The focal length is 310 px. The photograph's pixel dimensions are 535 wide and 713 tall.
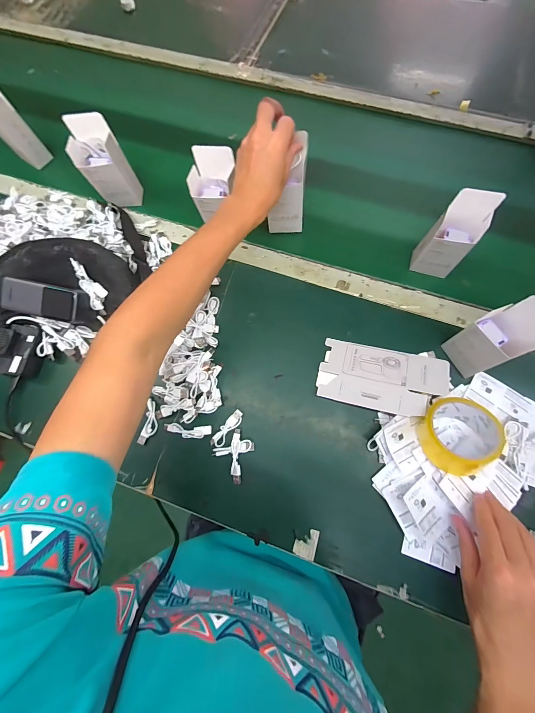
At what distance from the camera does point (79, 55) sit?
674 millimetres

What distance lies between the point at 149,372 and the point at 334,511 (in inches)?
12.59

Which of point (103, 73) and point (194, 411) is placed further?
point (103, 73)

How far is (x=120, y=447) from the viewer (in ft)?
0.963

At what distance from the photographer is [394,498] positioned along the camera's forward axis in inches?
17.01

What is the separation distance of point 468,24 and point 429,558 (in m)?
1.117

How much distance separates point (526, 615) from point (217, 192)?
0.655 meters

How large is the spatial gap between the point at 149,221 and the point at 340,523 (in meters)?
0.603

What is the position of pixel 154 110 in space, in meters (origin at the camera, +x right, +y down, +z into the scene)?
(-0.255, -0.560, 0.676)

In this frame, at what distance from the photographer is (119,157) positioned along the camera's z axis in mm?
520

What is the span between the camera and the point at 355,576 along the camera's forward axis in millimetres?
429

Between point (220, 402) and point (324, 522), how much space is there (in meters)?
0.227

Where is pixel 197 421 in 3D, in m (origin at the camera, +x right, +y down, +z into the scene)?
(-0.107, 0.097, 0.486)

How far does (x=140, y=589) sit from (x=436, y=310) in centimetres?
53.1

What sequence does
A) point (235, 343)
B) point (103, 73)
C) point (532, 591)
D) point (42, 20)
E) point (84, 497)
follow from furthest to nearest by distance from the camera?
1. point (42, 20)
2. point (103, 73)
3. point (235, 343)
4. point (532, 591)
5. point (84, 497)

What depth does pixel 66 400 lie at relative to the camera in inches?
11.55

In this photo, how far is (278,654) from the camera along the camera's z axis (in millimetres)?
273

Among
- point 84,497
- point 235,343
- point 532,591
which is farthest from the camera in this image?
point 235,343

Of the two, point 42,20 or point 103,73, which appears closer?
point 103,73

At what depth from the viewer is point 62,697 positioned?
0.615 feet

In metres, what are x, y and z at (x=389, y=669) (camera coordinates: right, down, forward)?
(0.358, 0.911, 0.946)

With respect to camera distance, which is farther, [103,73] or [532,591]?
[103,73]

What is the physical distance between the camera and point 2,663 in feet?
0.588
